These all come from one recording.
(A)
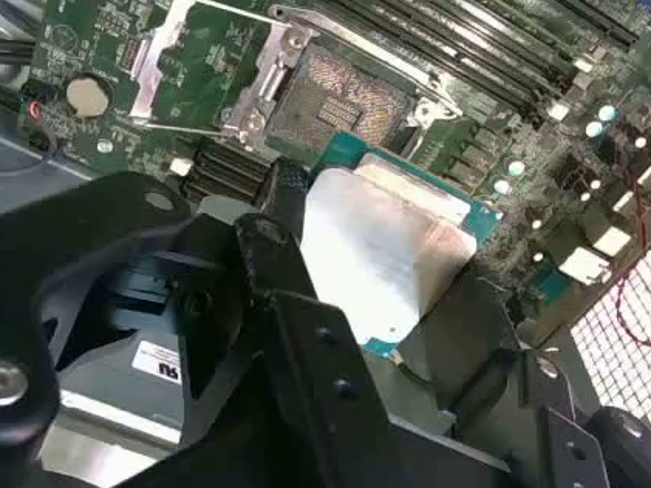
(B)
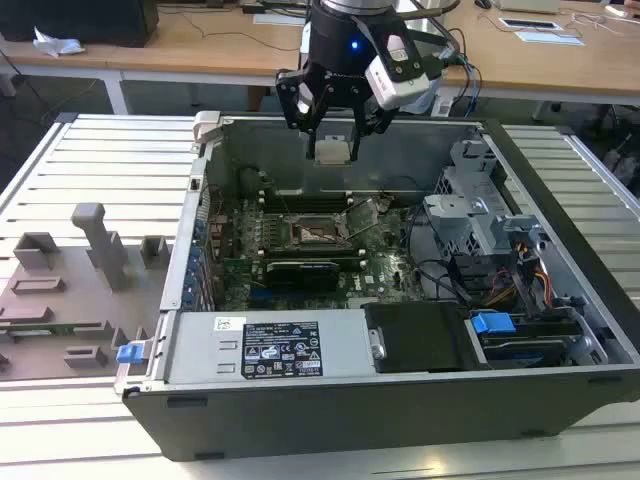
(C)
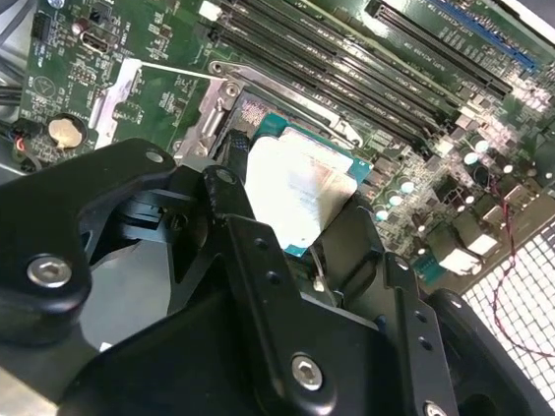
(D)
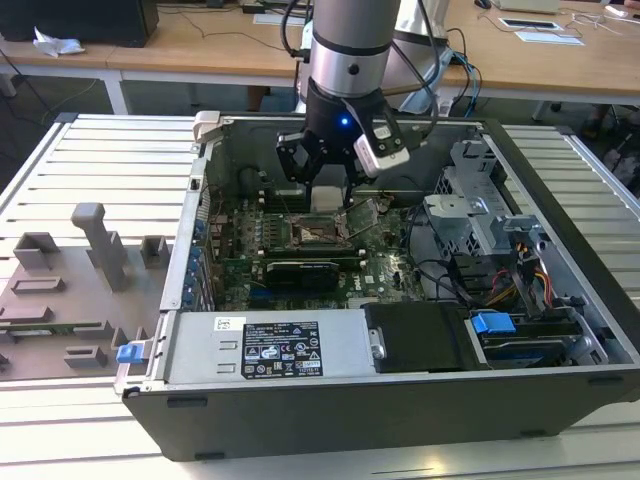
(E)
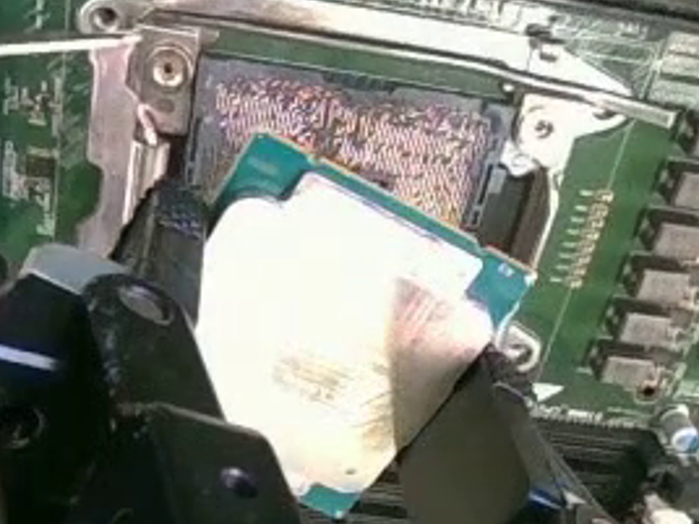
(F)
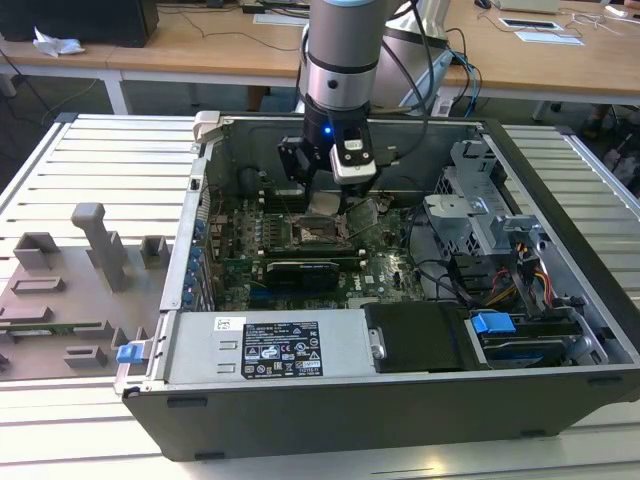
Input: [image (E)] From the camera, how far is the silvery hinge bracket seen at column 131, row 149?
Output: 19 centimeters.
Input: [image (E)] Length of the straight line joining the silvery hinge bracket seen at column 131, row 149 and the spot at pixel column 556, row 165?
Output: 8 centimeters.
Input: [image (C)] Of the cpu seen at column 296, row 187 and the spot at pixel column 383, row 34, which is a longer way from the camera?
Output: The spot at pixel column 383, row 34.
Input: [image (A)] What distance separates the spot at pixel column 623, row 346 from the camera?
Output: 29 centimeters.
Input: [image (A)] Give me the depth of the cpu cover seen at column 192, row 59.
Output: 30 centimeters.
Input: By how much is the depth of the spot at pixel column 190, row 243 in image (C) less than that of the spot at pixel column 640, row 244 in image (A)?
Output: 20 centimeters.
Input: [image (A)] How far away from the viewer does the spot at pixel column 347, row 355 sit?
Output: 8 centimeters.
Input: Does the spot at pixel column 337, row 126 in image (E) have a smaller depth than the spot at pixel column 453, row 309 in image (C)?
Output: No.
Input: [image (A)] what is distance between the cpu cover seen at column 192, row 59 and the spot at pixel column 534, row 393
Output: 24 centimeters.
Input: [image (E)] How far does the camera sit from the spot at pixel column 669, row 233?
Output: 21 centimeters.
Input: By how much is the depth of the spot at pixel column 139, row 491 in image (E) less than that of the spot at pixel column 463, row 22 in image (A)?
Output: 20 centimeters.
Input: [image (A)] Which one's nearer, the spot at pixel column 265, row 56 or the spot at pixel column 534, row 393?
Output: The spot at pixel column 534, row 393.
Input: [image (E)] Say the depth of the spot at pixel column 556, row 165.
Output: 20 centimeters.
